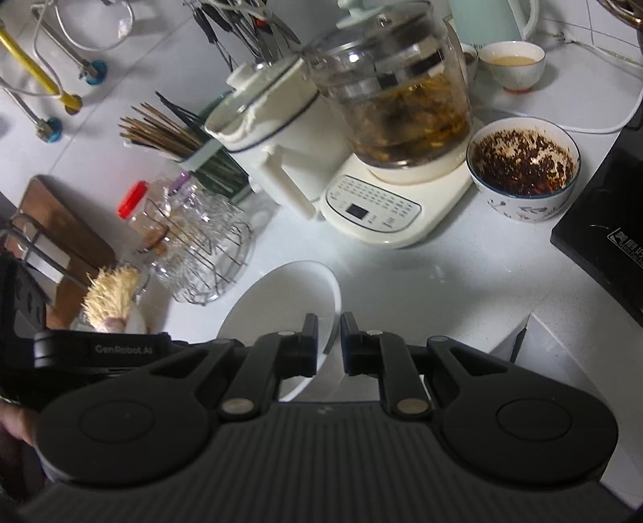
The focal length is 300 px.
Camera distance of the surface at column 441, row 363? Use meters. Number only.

0.075

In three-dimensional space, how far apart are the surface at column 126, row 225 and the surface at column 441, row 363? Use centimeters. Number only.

72.4

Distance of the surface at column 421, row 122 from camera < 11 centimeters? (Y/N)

N.

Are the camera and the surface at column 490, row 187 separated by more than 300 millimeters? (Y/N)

N.

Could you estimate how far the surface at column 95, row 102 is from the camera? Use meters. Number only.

0.414

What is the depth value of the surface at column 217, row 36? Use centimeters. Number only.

42.3

